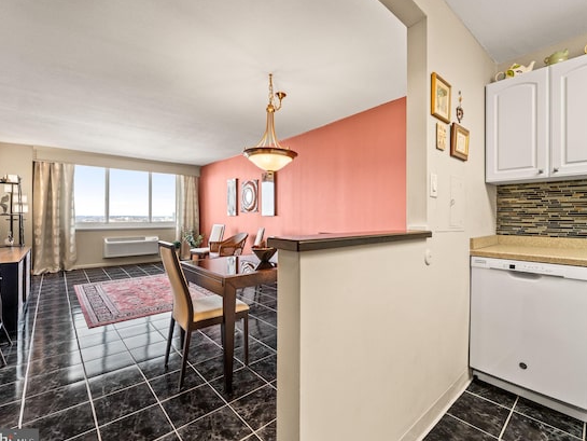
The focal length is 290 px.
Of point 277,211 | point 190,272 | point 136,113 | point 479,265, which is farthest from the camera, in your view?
point 277,211

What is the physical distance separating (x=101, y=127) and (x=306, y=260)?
14.7 feet

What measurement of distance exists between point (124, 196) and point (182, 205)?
1182mm

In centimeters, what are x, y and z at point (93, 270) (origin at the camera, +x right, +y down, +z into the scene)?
(-385, 97, 578)

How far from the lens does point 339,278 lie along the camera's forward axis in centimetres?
98

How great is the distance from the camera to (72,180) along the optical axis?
19.0 ft

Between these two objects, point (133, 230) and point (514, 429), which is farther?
point (133, 230)

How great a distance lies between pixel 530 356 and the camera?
1567mm

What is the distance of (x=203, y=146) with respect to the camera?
5.16 meters

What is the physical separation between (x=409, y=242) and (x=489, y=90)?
153cm

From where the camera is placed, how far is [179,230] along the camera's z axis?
7018 mm

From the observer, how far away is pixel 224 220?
644 centimetres

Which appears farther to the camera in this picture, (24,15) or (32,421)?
(24,15)

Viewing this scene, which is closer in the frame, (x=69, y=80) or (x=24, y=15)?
(x=24, y=15)

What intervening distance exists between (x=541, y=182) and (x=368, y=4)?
5.72 ft

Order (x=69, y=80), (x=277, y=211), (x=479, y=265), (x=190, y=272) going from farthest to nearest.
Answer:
1. (x=277, y=211)
2. (x=69, y=80)
3. (x=190, y=272)
4. (x=479, y=265)

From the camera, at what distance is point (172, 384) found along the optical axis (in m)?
1.87

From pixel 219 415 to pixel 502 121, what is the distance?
8.50ft

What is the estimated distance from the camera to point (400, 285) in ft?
4.09

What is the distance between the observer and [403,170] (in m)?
2.98

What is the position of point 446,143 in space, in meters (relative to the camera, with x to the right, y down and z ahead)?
(0.89, -0.44, 1.62)

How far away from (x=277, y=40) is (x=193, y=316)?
1.95 m

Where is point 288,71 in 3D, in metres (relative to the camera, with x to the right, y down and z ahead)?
(-0.04, -1.27, 2.47)
